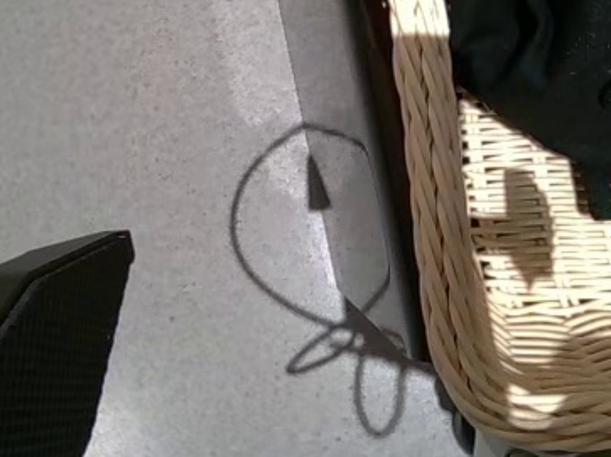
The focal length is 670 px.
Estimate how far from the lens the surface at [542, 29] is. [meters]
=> 0.216 meters.
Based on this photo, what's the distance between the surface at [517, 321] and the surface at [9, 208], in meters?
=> 0.555 meters.
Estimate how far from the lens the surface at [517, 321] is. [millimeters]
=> 241 millimeters.
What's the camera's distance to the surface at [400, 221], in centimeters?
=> 27.9 centimeters.
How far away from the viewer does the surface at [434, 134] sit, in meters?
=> 0.204 meters.
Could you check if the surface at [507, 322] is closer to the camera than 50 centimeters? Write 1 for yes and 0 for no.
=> 1
